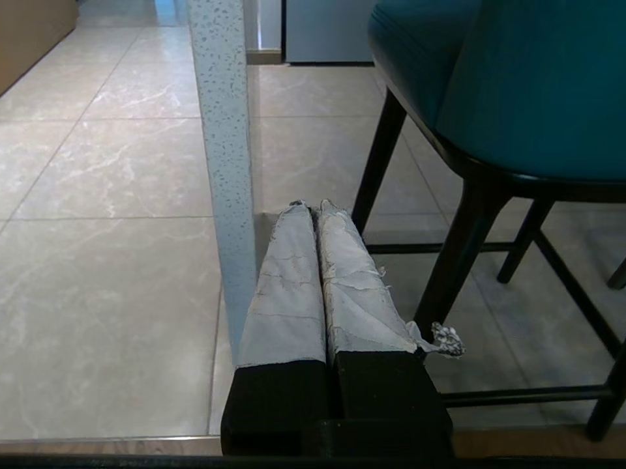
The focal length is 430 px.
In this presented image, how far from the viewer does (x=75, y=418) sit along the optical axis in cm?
74.9

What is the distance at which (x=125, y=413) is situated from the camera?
767mm

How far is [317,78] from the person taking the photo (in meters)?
2.04

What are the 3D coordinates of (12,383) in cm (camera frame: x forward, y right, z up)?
(78.6, -60.3, -30.0)

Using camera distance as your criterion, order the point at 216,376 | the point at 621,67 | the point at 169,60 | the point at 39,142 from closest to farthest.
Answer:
the point at 621,67, the point at 216,376, the point at 39,142, the point at 169,60

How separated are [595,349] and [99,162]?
4.947ft

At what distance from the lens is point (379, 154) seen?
2.511 ft

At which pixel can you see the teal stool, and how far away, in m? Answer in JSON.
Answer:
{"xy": [541, 92], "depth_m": 0.339}

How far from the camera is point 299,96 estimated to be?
187.9 cm

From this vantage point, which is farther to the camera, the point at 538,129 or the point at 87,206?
the point at 87,206

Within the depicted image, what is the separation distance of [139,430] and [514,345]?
800mm

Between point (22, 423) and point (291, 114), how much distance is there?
1.39 metres

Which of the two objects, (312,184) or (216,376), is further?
(312,184)

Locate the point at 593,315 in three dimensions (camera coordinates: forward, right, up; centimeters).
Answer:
(78.8, 49.3, -14.4)

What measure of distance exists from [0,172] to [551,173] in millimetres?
1566

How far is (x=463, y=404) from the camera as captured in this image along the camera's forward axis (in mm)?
713

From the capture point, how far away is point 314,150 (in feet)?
5.03

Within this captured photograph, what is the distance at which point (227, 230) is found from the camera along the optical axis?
44.8 centimetres
